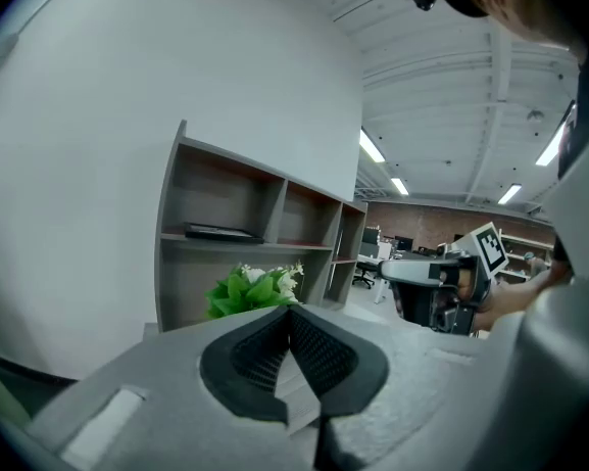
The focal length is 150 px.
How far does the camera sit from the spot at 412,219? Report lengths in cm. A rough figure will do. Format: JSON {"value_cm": 444}
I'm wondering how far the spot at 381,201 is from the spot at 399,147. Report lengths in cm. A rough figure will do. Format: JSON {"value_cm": 290}
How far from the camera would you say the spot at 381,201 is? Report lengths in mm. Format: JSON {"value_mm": 5059}
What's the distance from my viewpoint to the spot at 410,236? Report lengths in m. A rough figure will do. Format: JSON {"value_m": 4.46}
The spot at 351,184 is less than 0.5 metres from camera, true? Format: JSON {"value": false}
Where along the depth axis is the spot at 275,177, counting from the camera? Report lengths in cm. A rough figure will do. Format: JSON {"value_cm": 45}
